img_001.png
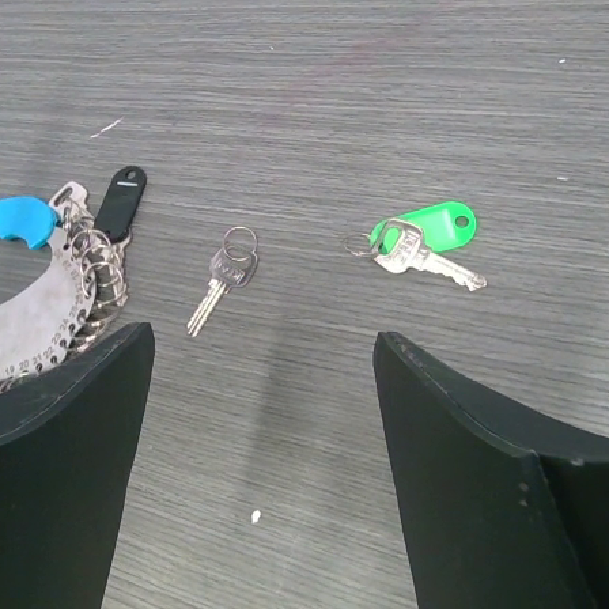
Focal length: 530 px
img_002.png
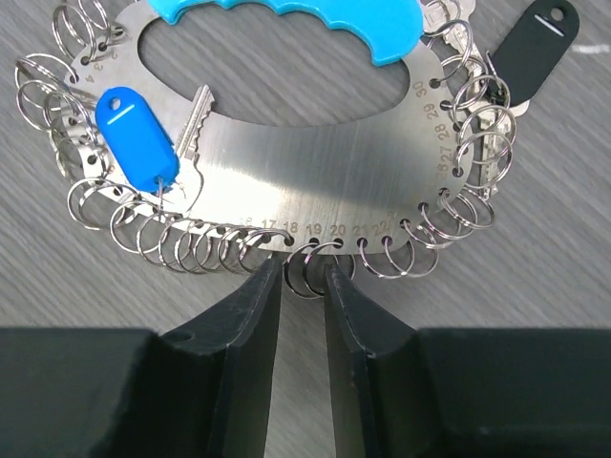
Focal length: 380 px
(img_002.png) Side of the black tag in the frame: right.
